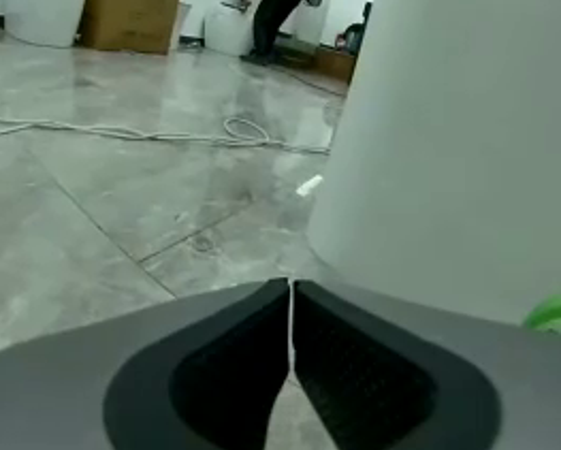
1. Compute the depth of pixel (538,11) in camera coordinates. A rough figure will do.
24 cm
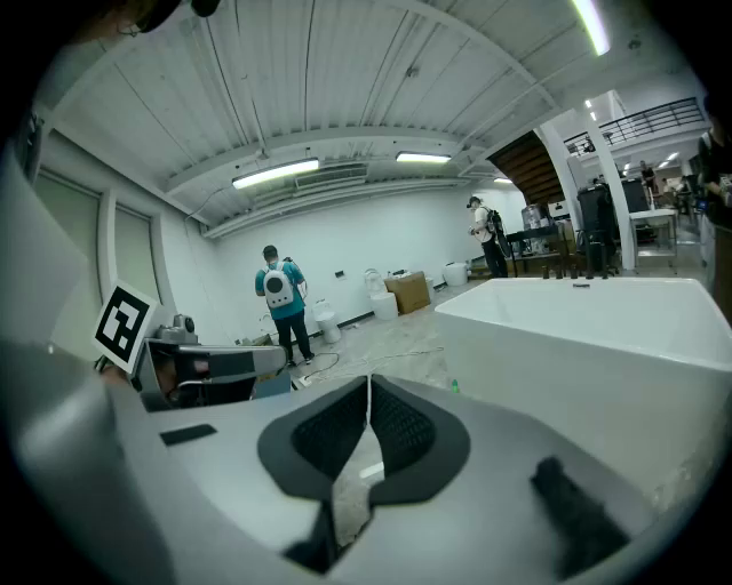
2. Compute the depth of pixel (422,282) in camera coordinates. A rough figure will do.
314 cm
